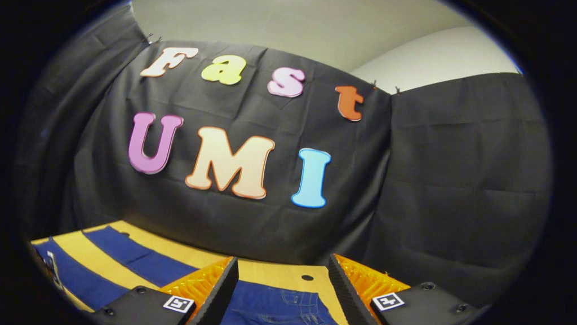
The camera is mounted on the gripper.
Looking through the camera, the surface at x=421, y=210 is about 68.7 centimeters away.
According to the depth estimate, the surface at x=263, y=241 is 77.1 centimeters from the camera.
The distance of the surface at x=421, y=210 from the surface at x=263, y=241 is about 80.4 centimeters.
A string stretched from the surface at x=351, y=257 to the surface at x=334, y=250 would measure 12.3 centimeters.
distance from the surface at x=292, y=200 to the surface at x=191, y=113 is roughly 70.5 centimeters
